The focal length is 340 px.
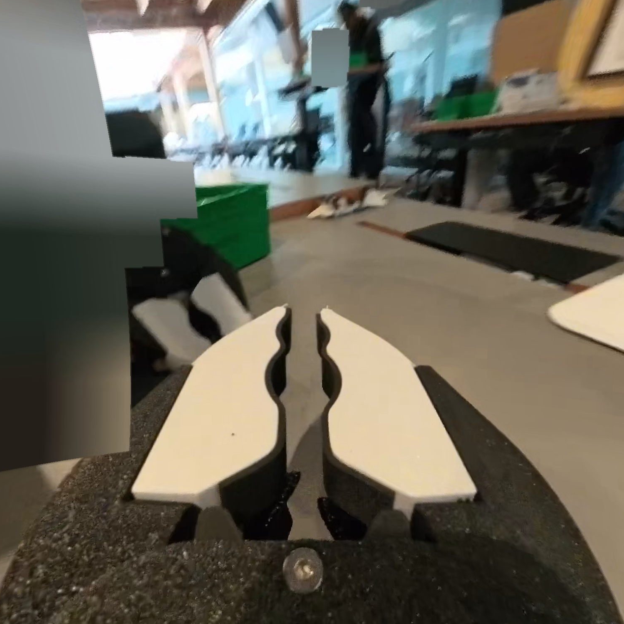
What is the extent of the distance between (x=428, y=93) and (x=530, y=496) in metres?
5.86

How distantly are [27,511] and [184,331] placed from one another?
0.452 feet

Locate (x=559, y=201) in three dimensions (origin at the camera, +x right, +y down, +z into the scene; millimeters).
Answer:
(1508, -659, 2168)

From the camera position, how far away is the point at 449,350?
0.28 m

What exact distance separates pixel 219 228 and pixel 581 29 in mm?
386

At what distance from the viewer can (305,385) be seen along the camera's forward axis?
10.09 inches

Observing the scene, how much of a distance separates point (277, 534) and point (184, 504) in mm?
127

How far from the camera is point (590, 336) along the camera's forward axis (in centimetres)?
26.7

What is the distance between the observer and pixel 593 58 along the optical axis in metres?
0.29

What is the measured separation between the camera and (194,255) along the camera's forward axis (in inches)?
9.85

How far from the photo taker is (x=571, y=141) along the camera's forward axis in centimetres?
144.4

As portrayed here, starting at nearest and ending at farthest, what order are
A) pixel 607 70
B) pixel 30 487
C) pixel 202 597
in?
pixel 202 597
pixel 30 487
pixel 607 70

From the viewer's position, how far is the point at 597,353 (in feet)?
0.83

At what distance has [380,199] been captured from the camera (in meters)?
0.74

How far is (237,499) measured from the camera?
0.06 metres

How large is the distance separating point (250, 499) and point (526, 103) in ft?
7.35

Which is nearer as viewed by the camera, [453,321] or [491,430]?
[491,430]

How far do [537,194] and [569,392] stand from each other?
8.355 ft

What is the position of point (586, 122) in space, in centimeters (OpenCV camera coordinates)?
(106.6, -72.8, 141.1)

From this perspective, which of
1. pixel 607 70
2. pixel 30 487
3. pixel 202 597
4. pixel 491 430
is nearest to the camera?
pixel 202 597

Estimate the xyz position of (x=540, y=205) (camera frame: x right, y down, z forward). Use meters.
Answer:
(1.461, -0.665, 2.269)

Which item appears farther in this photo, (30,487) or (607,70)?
(607,70)

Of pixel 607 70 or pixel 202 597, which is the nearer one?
pixel 202 597
